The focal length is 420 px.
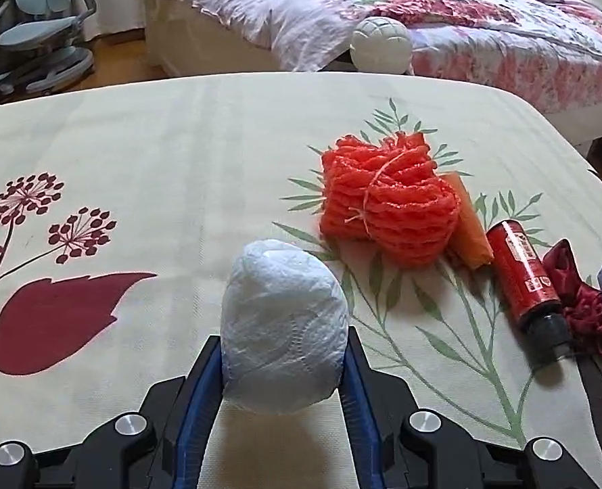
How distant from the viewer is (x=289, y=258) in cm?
10.6

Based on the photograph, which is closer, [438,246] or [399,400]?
[399,400]

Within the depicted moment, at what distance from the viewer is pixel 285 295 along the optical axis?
0.100 metres

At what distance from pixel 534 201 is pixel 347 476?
0.214 m

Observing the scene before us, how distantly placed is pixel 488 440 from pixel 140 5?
2900 mm

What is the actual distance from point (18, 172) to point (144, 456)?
25.7cm

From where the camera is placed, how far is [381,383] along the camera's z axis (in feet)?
0.302

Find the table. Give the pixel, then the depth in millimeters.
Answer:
[113, 166], 244 millimeters

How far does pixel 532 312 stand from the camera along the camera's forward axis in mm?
160

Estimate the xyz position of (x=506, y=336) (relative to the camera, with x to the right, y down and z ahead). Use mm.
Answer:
(94, 41, 169)

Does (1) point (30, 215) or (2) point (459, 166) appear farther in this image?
(2) point (459, 166)

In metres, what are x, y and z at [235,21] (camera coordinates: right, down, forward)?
(-0.128, -0.454, 0.754)

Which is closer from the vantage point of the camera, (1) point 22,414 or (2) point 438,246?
(1) point 22,414

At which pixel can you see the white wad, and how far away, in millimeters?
(283, 325), 101 millimeters

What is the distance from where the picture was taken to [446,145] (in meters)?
0.286

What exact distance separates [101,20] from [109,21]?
2.23 inches

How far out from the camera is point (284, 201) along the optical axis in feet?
0.740

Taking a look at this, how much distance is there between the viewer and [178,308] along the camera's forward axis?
0.170 m

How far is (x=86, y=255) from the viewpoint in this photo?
0.615 feet
